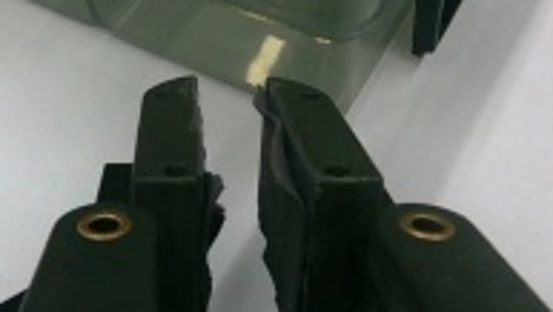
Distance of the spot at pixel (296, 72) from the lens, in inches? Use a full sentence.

From the viewpoint of this photo, the spot at pixel (296, 72) is 4.8in away.

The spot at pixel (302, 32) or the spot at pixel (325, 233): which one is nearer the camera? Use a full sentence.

Of the two, the spot at pixel (302, 32) and the spot at pixel (325, 233), the one nearest the camera is the spot at pixel (325, 233).

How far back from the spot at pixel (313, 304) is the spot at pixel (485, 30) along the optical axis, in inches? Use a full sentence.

Depth-wise, the spot at pixel (485, 30) exceeds the spot at pixel (313, 304) by 2.5in.

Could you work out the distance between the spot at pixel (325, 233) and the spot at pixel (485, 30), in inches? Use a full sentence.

The direct distance between the spot at pixel (325, 233) and the spot at pixel (485, 30) works out to 3.5in.

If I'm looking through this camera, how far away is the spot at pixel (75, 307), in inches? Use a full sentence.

Relative to the camera, the spot at pixel (75, 307) sits at a depth of 2.3in.

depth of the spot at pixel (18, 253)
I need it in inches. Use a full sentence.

The camera sees the spot at pixel (18, 253) at a depth of 4.9in.

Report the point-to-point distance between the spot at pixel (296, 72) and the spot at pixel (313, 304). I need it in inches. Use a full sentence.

The real-world distance between the spot at pixel (296, 72) and the spot at pixel (313, 304) is approximately 2.1in.

